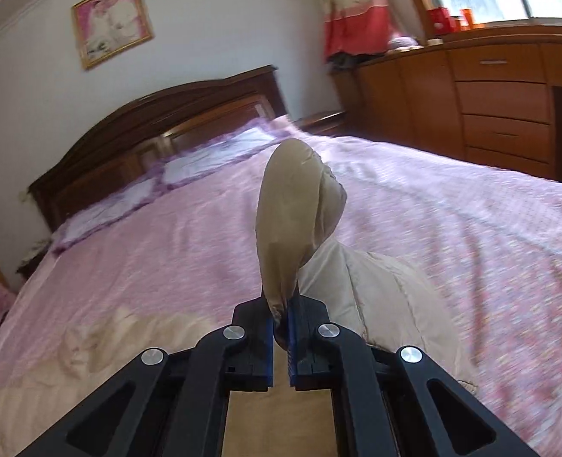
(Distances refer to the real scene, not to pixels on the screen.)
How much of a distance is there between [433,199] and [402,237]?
0.362ft

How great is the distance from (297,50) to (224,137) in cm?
96.6

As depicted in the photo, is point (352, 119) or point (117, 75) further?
point (352, 119)

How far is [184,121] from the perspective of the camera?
1.60m

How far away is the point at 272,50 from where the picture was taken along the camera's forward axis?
167.5cm

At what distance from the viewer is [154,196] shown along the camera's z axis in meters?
1.20

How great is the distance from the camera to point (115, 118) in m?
1.43

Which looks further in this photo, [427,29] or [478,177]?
[427,29]

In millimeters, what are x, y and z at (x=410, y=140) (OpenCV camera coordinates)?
(827, -548, 1476)

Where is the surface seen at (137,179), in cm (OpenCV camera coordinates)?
(-93.3, -31.3, 152.4)

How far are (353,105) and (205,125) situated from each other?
1.11 m

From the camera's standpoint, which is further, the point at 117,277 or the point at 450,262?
the point at 117,277

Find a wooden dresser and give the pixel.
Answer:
(494, 97)

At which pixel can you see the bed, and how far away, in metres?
(472,234), 0.268 metres

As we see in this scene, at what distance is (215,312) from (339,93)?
205.9cm

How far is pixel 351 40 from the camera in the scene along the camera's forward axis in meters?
1.47

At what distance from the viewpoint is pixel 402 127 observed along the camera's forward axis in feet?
4.88

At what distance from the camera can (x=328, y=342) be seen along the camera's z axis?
7.1cm

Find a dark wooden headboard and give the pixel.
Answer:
[160, 115]

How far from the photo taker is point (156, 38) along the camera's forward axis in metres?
1.37
